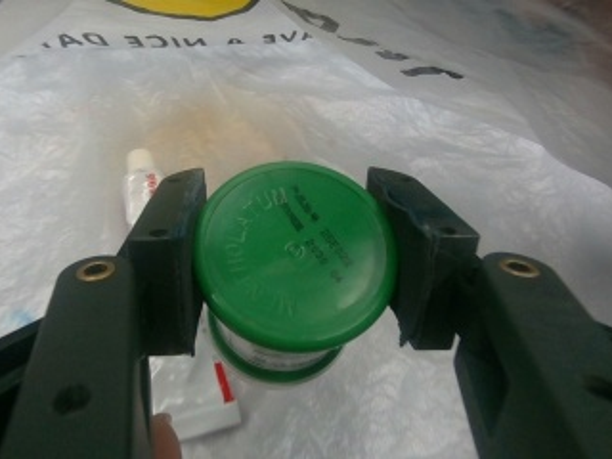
> If a robot cleared objects in order of distance from the camera, farthest first, would the white bottle located at (144, 176) be cleared before the green lid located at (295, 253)?
yes
> After exchanging the positions of the green lid and the white bottle located at (144, 176), would the camera see the white bottle located at (144, 176) as the more distant of the two?
no
> A sideways reach starts at the white bottle located at (144, 176) and ends at the green lid. Which image direction is that, left or right?
right
> In pixel coordinates where y counts downward from the top row, which of the white bottle located at (144, 176) or the green lid has the smaller y value?
the white bottle
> If the photo were rotated 180 degrees, which side of the white bottle located at (144, 176) would the green lid be on, left or right?
left
